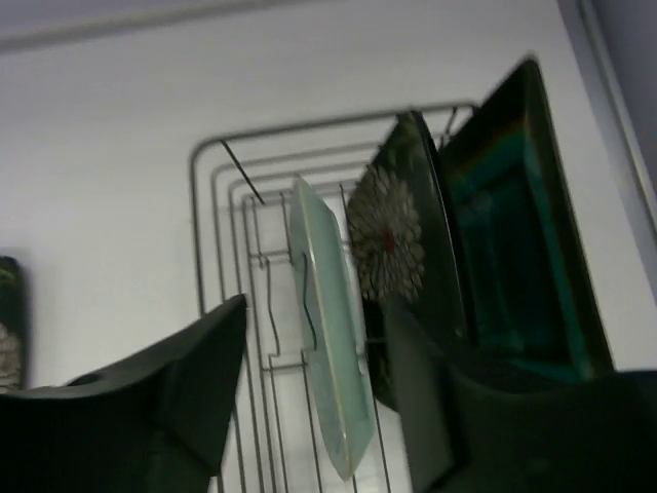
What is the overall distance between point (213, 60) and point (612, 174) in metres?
0.463

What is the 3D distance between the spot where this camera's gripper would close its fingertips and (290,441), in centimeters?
28.9

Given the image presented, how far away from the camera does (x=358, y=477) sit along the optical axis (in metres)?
0.375

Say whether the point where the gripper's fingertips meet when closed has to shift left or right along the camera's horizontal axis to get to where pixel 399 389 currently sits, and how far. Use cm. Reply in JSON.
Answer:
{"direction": "right", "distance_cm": 2.6}

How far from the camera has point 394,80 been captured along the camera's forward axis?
45.7 cm

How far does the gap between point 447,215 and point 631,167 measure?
0.352 m

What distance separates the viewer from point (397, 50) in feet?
1.527

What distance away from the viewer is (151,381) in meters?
0.073

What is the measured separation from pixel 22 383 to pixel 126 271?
14.5 centimetres

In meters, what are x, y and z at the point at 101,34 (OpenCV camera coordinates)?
(-0.280, -0.263, 0.490)

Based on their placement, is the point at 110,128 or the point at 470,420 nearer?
the point at 470,420

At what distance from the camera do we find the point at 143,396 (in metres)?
0.068

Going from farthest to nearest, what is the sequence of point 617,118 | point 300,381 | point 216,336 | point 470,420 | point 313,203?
point 617,118, point 300,381, point 313,203, point 216,336, point 470,420

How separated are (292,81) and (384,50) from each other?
113 millimetres

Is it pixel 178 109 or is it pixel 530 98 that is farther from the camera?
pixel 178 109

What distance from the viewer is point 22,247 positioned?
432mm

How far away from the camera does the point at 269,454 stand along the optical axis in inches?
14.95

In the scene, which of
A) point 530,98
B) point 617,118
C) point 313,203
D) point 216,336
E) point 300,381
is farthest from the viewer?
point 617,118

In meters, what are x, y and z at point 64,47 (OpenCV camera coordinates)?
(-0.322, -0.244, 0.485)

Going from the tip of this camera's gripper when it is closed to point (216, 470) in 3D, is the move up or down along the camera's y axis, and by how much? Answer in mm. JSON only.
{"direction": "down", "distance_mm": 41}

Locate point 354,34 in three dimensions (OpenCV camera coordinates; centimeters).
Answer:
(2.8, -25.2, 47.2)

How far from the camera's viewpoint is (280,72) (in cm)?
46.5

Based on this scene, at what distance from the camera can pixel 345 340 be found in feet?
0.825

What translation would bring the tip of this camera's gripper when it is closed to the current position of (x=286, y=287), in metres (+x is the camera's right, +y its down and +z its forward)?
(-0.039, 0.019, 0.265)

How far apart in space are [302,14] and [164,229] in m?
0.300

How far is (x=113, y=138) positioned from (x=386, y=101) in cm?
31.0

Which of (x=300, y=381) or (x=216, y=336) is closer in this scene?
(x=216, y=336)
